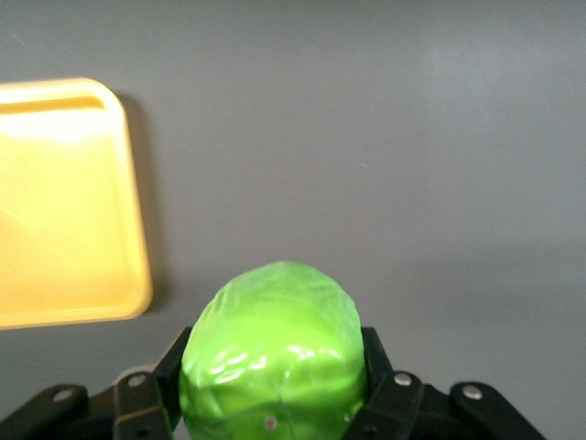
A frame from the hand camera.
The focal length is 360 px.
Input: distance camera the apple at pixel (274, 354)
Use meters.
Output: 0.111 meters
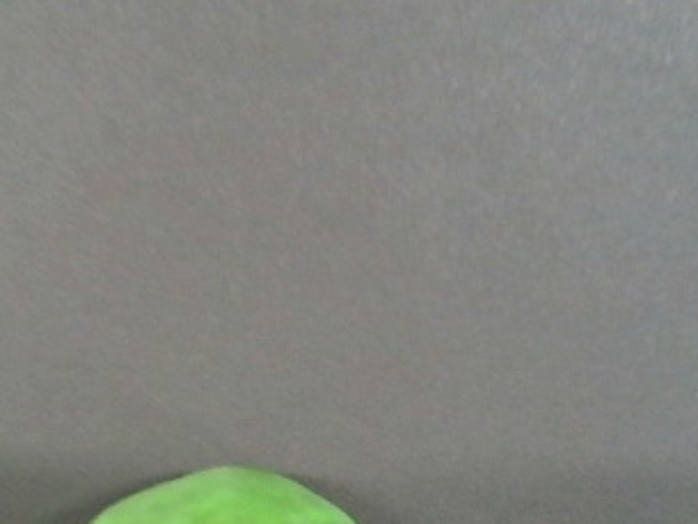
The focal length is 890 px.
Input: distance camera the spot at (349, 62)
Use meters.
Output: 0.186 meters
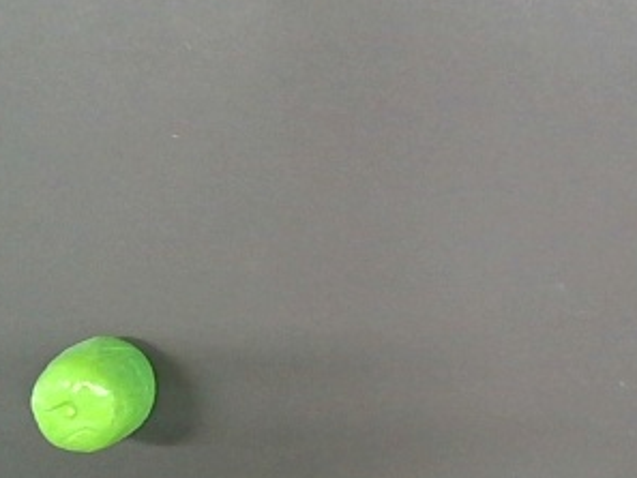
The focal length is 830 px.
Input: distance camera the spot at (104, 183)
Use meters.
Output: 0.625 meters
